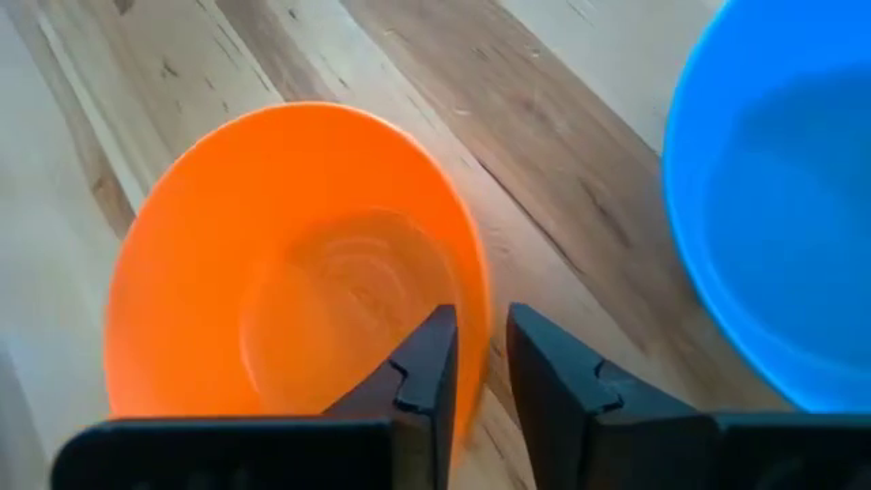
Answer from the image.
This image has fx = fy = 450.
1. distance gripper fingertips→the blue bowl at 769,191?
9.4 cm away.
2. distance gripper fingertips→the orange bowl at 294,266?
7.5 cm away.
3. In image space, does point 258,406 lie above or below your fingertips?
Point 258,406 appears below the fingertips in the picture.
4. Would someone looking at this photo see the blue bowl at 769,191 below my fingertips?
No.
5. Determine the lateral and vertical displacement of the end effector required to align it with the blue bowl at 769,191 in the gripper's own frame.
Move the gripper 8.4 cm right and 2.6 cm up.
